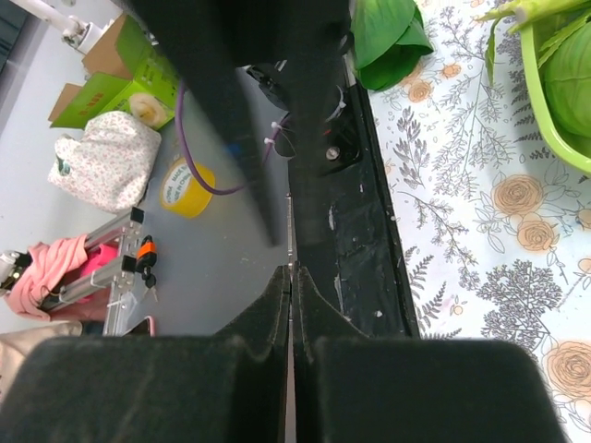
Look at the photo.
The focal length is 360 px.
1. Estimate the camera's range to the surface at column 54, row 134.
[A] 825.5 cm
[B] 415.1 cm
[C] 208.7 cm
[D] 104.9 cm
[C]
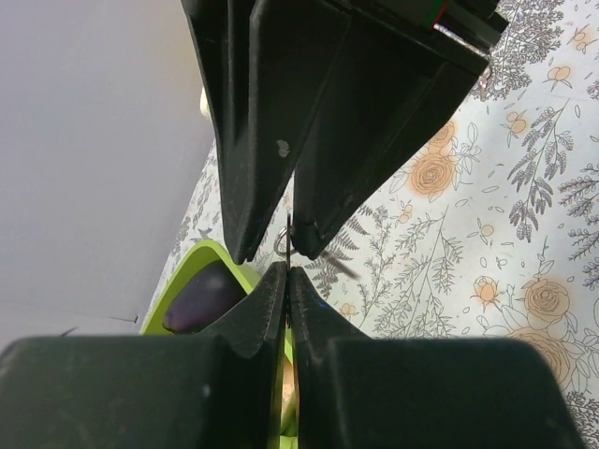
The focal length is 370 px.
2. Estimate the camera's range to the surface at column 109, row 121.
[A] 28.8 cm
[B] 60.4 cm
[B]
